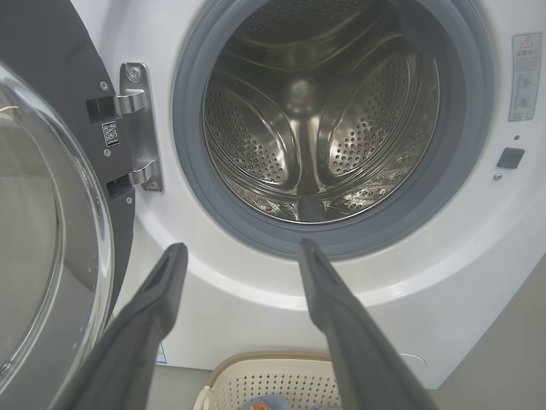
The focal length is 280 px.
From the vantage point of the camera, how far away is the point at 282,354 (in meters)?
0.445

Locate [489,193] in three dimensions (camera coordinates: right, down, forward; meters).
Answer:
(0.239, -0.013, 0.328)

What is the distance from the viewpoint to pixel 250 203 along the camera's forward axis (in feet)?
1.186

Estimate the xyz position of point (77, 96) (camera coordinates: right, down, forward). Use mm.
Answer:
(-144, -80, 193)

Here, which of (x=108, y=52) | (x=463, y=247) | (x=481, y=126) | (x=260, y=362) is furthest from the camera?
(x=260, y=362)

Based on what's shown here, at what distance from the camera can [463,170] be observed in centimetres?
31.3

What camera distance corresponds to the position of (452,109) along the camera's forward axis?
0.284 meters

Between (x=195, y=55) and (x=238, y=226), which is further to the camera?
(x=238, y=226)

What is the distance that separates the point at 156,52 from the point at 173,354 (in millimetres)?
471

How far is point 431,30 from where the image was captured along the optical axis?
9.68 inches

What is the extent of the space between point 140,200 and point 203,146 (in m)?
0.101

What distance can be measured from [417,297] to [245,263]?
0.774ft

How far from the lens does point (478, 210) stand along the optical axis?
1.117 feet

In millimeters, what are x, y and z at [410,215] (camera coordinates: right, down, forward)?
(161, 13, 348)

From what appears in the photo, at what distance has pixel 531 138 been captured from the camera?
0.295 metres

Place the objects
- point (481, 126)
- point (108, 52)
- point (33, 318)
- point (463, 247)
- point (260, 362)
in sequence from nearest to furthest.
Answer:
1. point (33, 318)
2. point (108, 52)
3. point (481, 126)
4. point (463, 247)
5. point (260, 362)

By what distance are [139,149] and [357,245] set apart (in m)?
0.283

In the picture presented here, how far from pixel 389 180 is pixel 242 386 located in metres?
0.382

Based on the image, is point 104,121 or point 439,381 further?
point 439,381

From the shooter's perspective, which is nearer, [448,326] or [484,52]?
[484,52]

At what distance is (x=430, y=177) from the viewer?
32.6cm

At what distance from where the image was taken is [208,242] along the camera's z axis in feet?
1.198

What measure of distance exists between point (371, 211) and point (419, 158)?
8.3 centimetres
